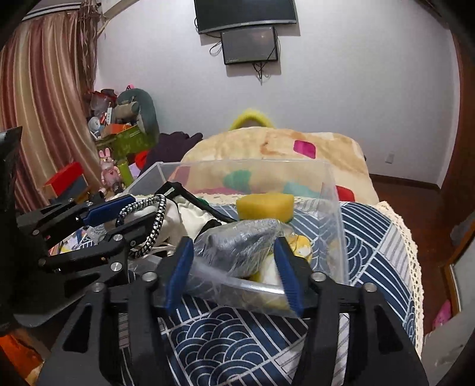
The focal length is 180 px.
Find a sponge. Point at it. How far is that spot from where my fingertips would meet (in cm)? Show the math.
Where the fingertips would meet: pixel (234, 247), depth ≈ 12.9 cm
Sponge: pixel (266, 205), depth ≈ 19.0 cm
Forward = object depth − fingertip depth = 19.0 − 12.9 = 6.1 cm
Right of the fingertips ≈ 3.4 cm
Down from the fingertips ≈ -2.8 cm
Total distance = √(forward² + right² + down²) = √(6.1² + 3.4² + (-2.8)²) = 7.5 cm
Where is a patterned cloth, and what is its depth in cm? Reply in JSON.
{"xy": [215, 345], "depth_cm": 12.3}
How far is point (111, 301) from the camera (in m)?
0.062
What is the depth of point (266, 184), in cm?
24.3
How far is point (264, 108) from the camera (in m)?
1.297
